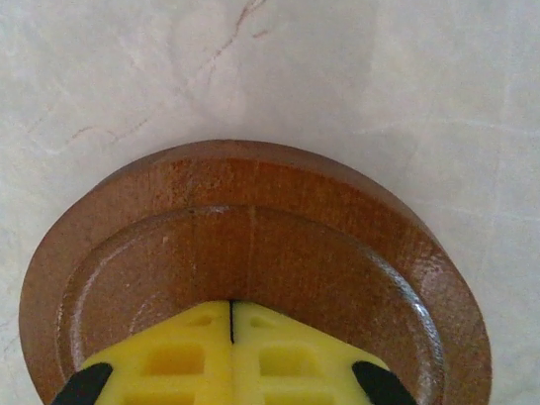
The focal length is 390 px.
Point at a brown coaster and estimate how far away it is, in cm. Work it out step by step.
Position in the image: (276, 227)
Endpoints: (28, 269), (462, 278)
Span in pixels = sqrt((462 - 28)^2 + (278 - 269)^2) = 434 px
True span: about 9.2 cm
Distance = focal length * true span / span in pixels = 390 * 9.2 / 434 = 8.3 cm
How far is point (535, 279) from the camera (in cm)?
8.2
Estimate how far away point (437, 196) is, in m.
0.079
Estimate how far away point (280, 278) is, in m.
0.082
